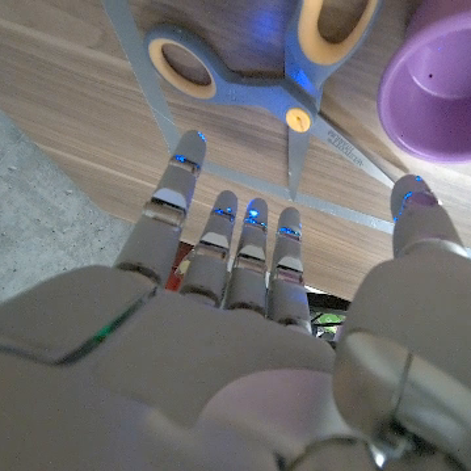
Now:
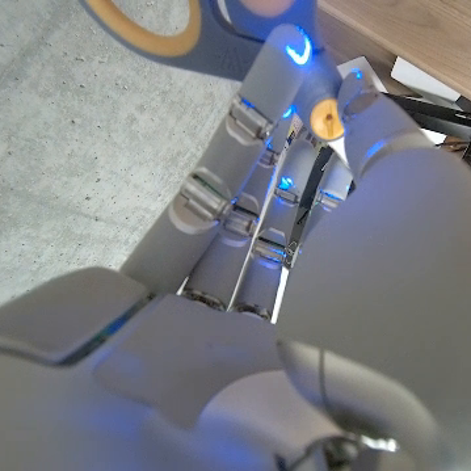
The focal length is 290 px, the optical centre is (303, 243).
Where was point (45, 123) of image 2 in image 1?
out of view
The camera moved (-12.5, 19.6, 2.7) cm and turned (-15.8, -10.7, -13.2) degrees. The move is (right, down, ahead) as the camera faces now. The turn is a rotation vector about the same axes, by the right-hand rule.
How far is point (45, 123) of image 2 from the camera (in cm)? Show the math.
Same point in image 1: out of view, so can't triangulate
Depth by eye ≈ 36.3 cm
